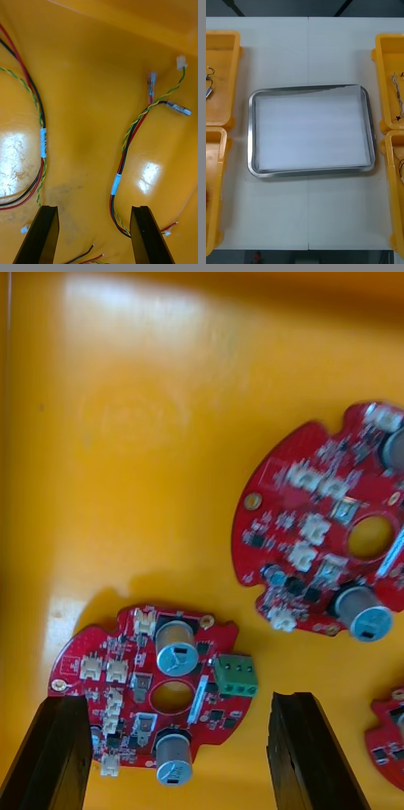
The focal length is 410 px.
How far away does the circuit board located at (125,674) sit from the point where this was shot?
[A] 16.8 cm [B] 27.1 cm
A
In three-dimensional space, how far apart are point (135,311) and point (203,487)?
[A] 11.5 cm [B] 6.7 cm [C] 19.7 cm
B
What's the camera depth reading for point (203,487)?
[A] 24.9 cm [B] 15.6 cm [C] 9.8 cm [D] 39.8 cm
B
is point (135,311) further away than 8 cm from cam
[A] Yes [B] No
A
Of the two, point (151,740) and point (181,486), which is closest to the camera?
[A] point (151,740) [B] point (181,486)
B
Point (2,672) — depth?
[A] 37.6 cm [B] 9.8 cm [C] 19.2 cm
C
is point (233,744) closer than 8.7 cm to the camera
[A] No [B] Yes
A
